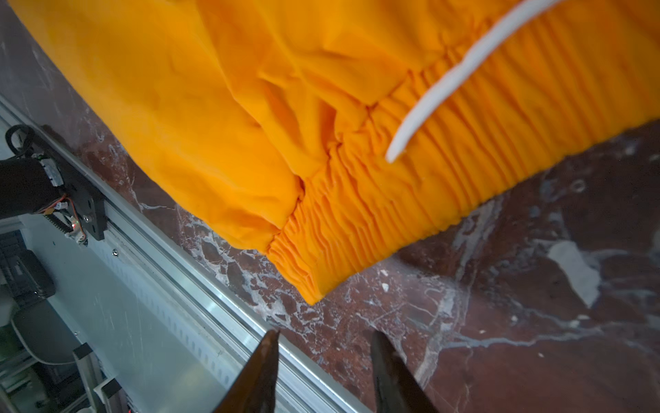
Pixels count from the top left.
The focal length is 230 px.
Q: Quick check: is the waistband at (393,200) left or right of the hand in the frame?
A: Right
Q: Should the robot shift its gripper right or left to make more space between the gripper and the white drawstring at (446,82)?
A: Left
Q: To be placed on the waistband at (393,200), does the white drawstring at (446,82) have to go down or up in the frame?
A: Down
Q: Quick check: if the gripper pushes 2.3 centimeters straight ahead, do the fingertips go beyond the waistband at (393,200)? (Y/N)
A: Y
